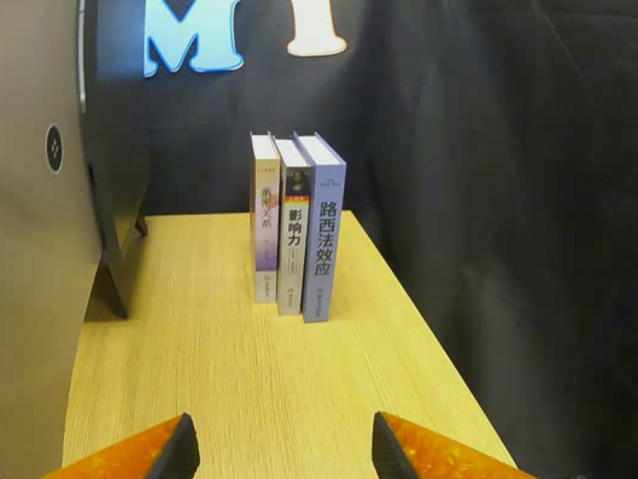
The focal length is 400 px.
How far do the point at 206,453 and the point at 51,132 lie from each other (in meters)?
0.363

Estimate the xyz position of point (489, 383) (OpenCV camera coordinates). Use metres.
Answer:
(0.432, 0.399, 0.837)

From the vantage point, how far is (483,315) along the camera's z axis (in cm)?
87.4

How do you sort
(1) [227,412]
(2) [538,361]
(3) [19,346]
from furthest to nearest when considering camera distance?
1. (2) [538,361]
2. (1) [227,412]
3. (3) [19,346]

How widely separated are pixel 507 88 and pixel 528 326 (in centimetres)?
62.3

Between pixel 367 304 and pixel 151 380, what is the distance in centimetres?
32.2

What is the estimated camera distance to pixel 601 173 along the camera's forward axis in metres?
0.605

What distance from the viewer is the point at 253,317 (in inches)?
19.96

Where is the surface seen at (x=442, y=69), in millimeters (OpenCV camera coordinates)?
(330, -503, 886)

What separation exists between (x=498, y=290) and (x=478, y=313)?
85 mm

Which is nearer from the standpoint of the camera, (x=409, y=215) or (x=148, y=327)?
(x=148, y=327)

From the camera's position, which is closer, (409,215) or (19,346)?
(19,346)

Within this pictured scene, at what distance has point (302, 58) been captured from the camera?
2.894 feet

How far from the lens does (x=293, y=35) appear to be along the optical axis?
0.866m

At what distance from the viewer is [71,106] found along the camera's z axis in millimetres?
289

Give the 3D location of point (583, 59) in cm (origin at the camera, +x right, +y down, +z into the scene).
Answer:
(55.2, -41.8, 56.9)

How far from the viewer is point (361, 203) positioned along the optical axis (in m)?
1.064

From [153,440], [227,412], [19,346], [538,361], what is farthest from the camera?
[538,361]

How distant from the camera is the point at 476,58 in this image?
80.6 cm

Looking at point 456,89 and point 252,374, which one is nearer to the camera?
point 252,374

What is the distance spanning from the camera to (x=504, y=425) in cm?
78.8

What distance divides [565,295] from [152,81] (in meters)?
1.065

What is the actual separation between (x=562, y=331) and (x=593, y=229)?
0.260 m
